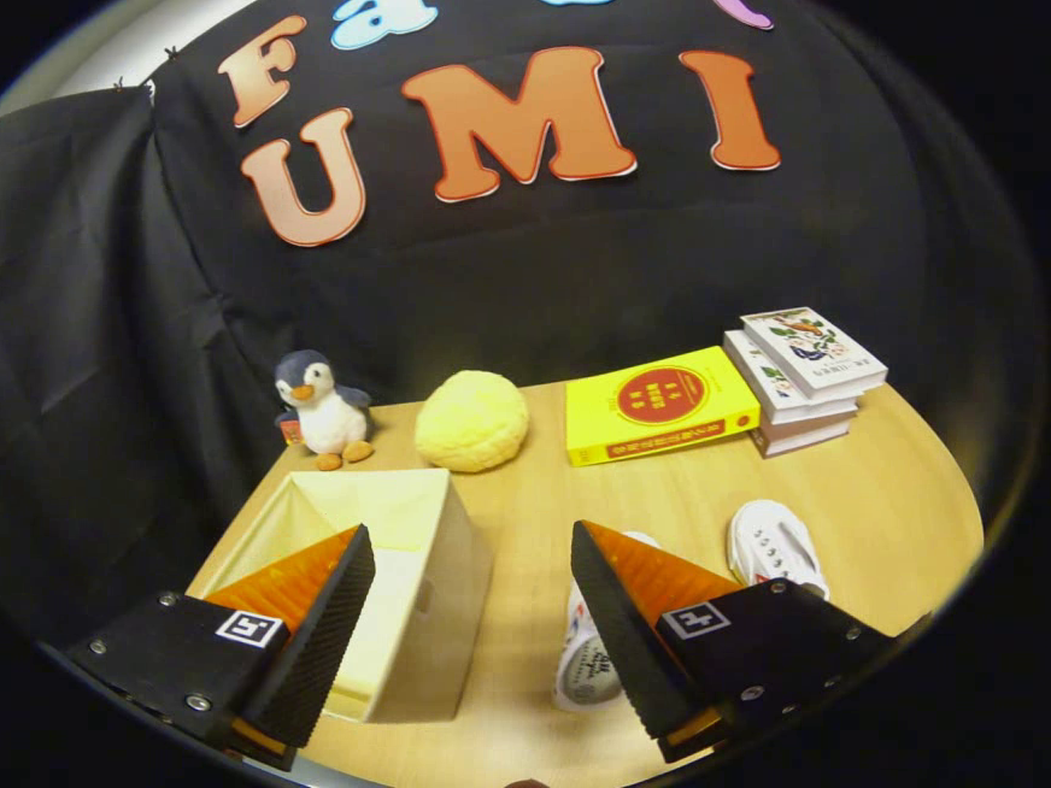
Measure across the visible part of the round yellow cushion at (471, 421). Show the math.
Real span: about 15.0 cm
Edges: (422, 406), (525, 439)
Span in the image = sqrt((525 - 422)^2 + (439 - 406)^2) = 108 px
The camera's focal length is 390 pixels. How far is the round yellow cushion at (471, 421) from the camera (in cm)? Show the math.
Distance from the camera = focal length * real span / span in the image = 390 * 15.0 / 108 = 54.2 cm
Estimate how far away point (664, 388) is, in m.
0.51
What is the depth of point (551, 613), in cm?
30.4
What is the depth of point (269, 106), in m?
0.59
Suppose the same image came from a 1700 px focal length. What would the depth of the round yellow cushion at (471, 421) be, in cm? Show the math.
Distance from the camera = focal length * real span / span in the image = 1700 * 15.0 / 108 = 236.1 cm
